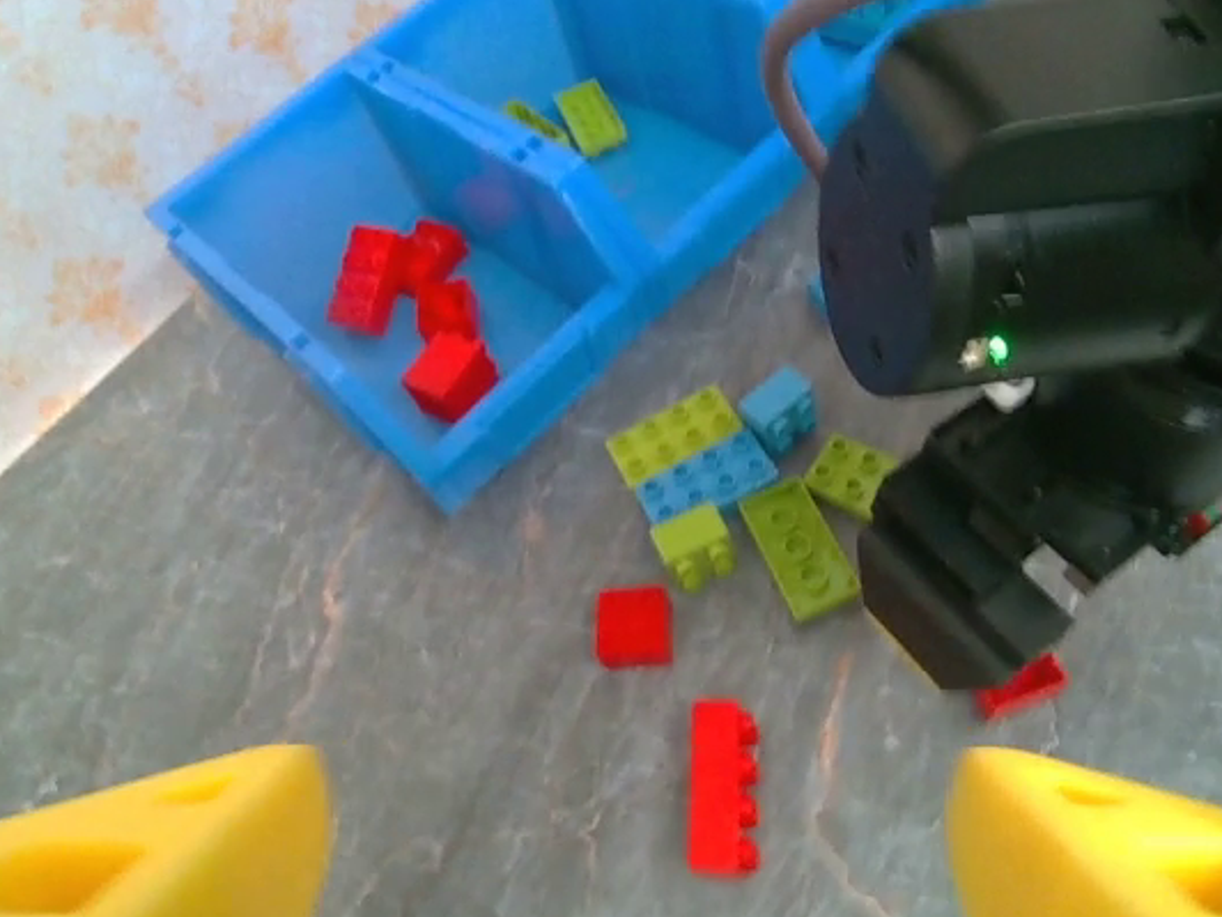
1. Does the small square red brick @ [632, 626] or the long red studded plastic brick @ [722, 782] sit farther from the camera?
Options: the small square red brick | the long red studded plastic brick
the small square red brick
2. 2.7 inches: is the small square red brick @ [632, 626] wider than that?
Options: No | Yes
No
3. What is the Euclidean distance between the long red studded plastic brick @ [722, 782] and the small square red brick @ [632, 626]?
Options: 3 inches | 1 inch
3 inches
